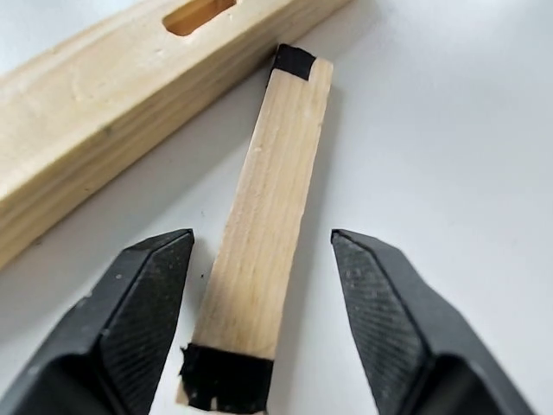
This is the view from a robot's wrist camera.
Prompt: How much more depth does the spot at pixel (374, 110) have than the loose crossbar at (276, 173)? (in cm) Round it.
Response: 4 cm

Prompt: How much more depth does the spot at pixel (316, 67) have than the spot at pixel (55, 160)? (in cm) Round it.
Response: 4 cm

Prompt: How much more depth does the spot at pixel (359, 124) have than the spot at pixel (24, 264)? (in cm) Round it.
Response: 5 cm

